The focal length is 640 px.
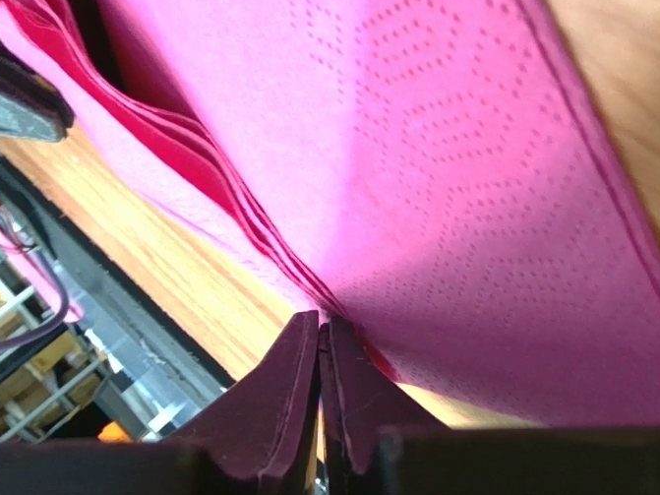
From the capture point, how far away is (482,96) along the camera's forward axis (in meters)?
0.069

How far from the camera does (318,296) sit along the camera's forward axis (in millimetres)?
145

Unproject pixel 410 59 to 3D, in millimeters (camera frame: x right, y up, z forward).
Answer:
(9, 22, 73)

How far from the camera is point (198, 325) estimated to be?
0.292 m

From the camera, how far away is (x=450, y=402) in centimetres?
13.3

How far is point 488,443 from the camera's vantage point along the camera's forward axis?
34 millimetres

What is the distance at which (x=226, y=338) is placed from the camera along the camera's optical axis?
0.862 feet

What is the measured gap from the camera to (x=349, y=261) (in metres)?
0.121

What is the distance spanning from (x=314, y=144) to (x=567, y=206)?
0.044 meters

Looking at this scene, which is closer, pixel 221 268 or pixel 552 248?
pixel 552 248

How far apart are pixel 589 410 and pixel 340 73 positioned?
62 millimetres

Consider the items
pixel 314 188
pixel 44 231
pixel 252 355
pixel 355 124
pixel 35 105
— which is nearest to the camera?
pixel 355 124

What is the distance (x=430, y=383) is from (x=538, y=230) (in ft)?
0.210

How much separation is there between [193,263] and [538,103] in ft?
0.568

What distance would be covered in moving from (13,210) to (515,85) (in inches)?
18.68

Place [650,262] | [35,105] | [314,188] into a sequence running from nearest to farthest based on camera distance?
[650,262]
[314,188]
[35,105]

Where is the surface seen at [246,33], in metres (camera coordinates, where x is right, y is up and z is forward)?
(-0.013, 0.032, 0.095)

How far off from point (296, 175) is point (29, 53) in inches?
3.57

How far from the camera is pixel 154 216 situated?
0.220 m

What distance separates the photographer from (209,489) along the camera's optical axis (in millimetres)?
39

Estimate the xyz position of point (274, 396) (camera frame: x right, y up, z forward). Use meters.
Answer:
(-0.008, -0.022, 0.094)

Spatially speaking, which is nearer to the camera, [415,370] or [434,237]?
[434,237]

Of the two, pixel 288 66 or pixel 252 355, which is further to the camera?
pixel 252 355
